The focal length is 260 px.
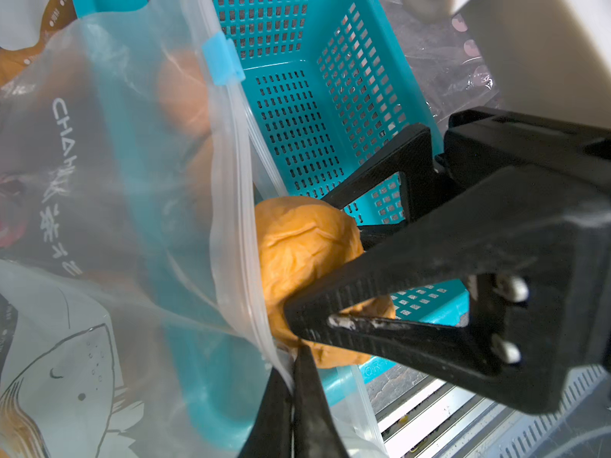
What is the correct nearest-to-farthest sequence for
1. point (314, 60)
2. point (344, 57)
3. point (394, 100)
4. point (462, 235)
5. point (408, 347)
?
point (462, 235)
point (408, 347)
point (394, 100)
point (344, 57)
point (314, 60)

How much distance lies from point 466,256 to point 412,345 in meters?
0.037

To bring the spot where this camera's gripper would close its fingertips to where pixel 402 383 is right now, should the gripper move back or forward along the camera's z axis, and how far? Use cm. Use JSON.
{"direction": "forward", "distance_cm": 20.4}

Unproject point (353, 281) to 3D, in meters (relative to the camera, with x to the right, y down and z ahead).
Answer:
(0.015, 0.015, 0.082)

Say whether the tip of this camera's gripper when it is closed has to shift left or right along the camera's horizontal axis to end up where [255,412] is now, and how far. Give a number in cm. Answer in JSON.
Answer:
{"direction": "left", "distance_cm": 2.8}

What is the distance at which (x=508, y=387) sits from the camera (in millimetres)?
78

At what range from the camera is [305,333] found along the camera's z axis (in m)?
0.095

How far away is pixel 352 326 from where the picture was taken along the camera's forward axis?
0.301 ft

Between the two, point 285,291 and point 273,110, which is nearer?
point 285,291

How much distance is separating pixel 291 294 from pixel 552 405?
0.079m

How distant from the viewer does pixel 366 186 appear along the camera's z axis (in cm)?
13.3

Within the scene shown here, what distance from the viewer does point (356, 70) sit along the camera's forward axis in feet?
0.943

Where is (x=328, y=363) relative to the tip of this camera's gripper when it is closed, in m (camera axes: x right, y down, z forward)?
(0.013, 0.004, 0.009)

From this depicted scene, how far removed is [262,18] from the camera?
0.890ft

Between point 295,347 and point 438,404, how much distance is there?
301 millimetres

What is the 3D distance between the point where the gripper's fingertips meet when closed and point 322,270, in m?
0.034

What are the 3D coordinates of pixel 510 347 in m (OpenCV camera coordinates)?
(0.056, 0.031, 0.074)

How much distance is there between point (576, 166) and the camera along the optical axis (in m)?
0.063

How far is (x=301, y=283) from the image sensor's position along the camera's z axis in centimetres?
9.5

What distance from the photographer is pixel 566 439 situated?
0.346m

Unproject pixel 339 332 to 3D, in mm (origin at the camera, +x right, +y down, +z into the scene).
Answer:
(12, 34, 92)

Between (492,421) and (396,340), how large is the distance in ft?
1.150

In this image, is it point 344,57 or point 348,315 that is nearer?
point 348,315

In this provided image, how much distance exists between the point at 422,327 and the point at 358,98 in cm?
27.2

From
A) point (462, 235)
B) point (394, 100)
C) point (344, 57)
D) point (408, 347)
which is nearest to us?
point (462, 235)

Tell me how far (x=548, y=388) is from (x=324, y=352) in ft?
0.214

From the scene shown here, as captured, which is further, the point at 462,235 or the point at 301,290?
the point at 301,290
